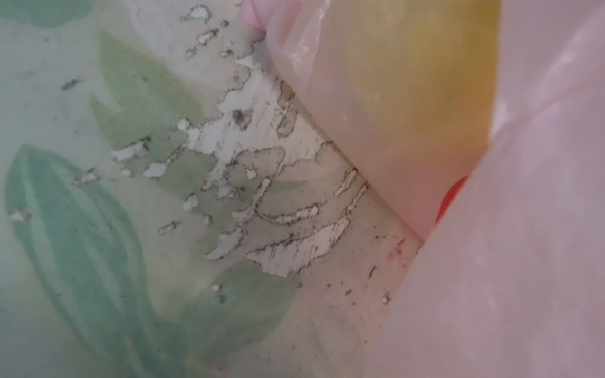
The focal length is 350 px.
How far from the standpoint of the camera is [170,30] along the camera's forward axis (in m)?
0.114

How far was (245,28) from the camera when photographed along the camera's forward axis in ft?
0.402

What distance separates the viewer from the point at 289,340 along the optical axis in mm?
103

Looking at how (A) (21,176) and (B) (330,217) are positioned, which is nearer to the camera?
(A) (21,176)

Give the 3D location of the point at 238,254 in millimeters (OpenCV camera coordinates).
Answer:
(-19, 19, 105)

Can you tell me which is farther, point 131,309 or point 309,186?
point 309,186

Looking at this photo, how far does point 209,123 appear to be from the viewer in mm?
111

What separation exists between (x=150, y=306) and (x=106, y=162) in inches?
1.44

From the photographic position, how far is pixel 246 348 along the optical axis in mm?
99

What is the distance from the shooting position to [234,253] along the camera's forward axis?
4.10 inches

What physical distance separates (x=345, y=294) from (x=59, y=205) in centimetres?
8.2

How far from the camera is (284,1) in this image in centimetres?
13.0

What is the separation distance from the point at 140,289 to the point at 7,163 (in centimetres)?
4.0

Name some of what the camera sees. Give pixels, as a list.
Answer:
- plastic bag [603,296]

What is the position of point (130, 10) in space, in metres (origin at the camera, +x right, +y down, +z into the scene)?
(-0.046, -0.044, 0.111)

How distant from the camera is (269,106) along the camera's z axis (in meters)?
0.119

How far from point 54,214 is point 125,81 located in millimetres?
37
